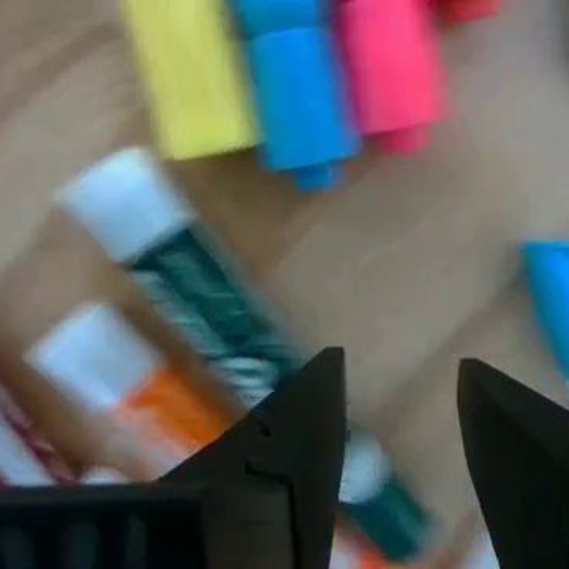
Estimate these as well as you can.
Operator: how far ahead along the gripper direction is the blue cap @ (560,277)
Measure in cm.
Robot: 1.8
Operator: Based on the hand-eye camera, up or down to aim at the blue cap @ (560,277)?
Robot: up
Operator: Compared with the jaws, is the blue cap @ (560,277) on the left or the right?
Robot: right
